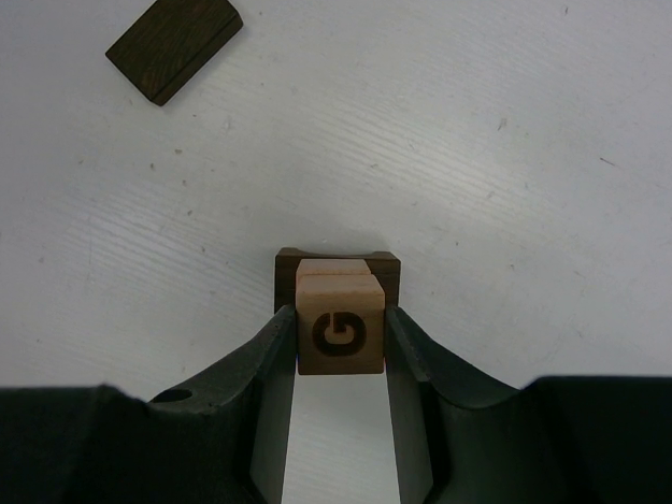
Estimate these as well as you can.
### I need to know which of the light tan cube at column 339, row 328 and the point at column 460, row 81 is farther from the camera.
the point at column 460, row 81

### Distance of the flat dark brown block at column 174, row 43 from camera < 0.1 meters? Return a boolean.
false

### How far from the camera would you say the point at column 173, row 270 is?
0.214 meters

